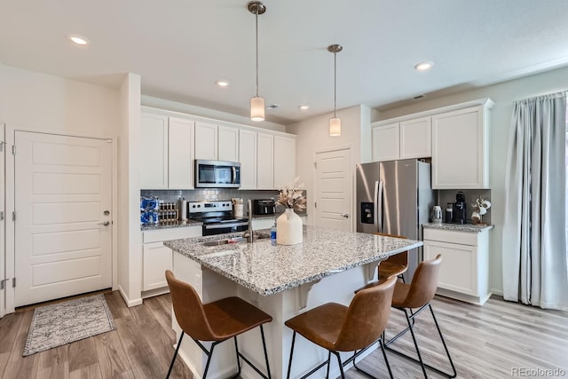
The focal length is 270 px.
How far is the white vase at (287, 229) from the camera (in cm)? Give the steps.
Endpoints: (289, 208), (289, 245)
Actual size: about 28.1 cm
Size in pixels = 245 - 208 = 37 px
Depth = focal length * actual size / size in pixels = 270 * 28.1 / 37 = 205.1 cm
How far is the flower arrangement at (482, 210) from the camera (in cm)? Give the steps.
Endpoints: (485, 199), (473, 222)
Actual size: about 33.5 cm
Size in pixels = sqrt((485 - 473)^2 + (222 - 199)^2) = 26 px
Depth = focal length * actual size / size in pixels = 270 * 33.5 / 26 = 347.9 cm
